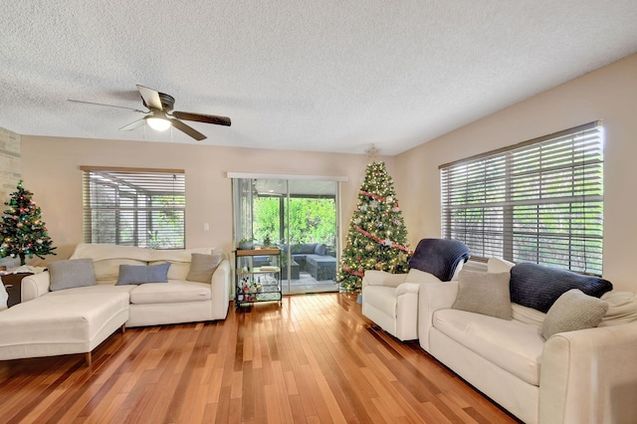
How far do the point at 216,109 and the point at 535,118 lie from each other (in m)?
3.32

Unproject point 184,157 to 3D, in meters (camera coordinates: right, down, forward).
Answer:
(-2.15, -0.87, 4.55)

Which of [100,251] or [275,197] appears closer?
[100,251]

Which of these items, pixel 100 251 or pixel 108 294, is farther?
pixel 100 251

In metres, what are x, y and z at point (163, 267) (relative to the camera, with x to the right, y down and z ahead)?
(-2.12, 0.76, 3.88)

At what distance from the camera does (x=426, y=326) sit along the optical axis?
2725 mm

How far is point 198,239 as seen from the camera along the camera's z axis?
4.60m

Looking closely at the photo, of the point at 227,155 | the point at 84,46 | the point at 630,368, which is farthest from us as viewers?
the point at 227,155

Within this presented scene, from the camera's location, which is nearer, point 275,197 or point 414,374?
point 414,374

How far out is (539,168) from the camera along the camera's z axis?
2.83 m

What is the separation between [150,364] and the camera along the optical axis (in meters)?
2.57

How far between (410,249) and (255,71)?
360 cm

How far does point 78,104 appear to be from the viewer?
2916 mm

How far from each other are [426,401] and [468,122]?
3147 mm

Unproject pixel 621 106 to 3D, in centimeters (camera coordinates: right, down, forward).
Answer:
(235, -82, 220)

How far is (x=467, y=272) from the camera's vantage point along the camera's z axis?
276 centimetres

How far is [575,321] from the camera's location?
1794mm

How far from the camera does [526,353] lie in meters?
1.80

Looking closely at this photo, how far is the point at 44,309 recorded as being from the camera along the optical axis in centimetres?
260

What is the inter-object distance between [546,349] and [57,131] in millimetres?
5760

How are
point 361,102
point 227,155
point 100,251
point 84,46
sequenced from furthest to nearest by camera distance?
point 227,155, point 100,251, point 361,102, point 84,46

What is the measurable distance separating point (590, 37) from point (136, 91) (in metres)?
3.59

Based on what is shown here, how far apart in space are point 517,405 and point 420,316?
1.05 metres
